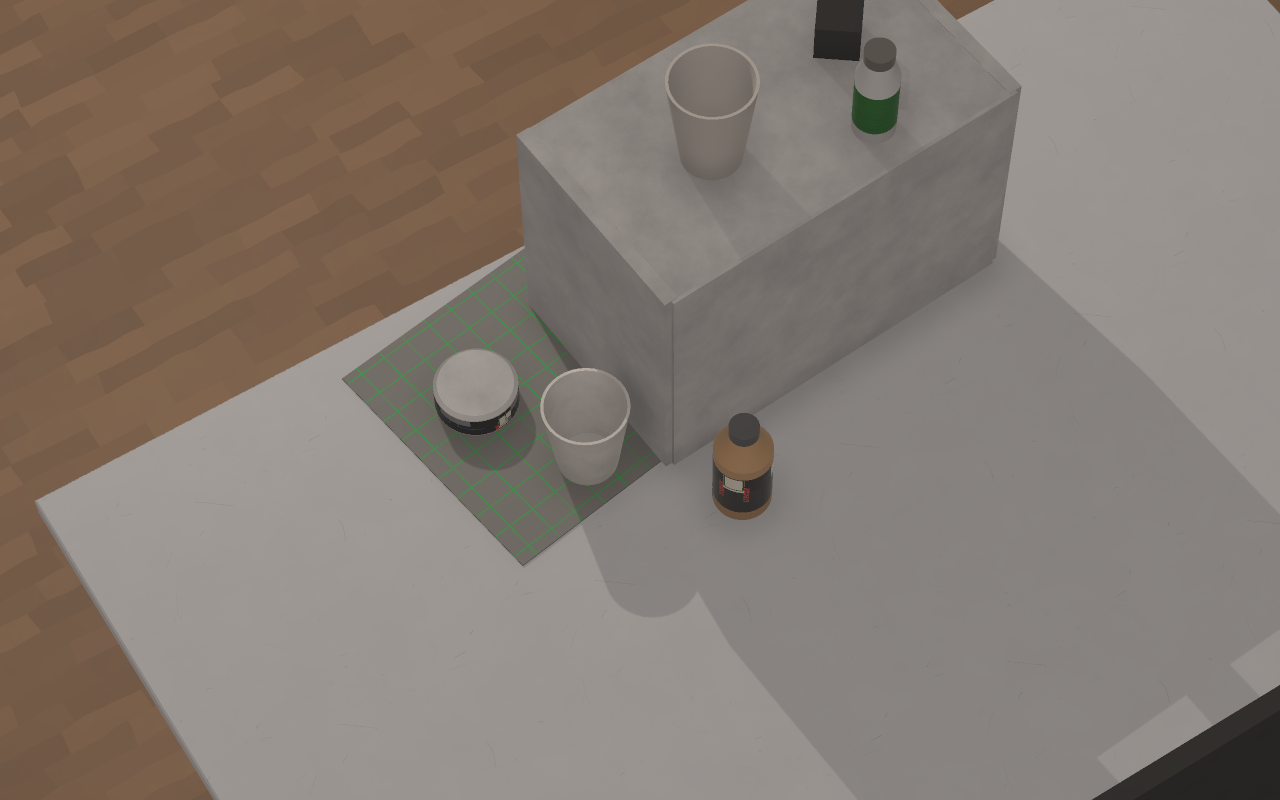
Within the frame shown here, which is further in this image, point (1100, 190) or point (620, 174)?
point (1100, 190)

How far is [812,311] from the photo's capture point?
10.173 ft

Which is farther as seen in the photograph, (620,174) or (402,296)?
(402,296)

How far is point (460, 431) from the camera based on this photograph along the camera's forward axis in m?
3.174

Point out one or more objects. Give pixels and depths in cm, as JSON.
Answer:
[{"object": "bottle", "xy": [876, 92], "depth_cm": 293.4}, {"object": "cup", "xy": [712, 107], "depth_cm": 298.6}]

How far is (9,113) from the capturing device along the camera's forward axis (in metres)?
4.511

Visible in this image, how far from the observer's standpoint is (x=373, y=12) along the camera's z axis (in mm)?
4598

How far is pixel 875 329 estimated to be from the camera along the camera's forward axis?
322.1 cm

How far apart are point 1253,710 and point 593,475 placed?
0.678m

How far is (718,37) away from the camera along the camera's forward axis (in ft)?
10.069

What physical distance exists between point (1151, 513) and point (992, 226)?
0.332 metres

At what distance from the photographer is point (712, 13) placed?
4.590 metres

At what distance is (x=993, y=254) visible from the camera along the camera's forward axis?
10.714 ft

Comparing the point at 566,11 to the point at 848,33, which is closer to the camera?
the point at 848,33

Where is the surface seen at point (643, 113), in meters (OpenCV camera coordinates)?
(0.003, -0.271, 3.023)

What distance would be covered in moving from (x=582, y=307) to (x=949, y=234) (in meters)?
0.373

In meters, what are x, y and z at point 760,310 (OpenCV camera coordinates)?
(0.114, -0.085, 3.030)

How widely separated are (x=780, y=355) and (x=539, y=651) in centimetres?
37.4
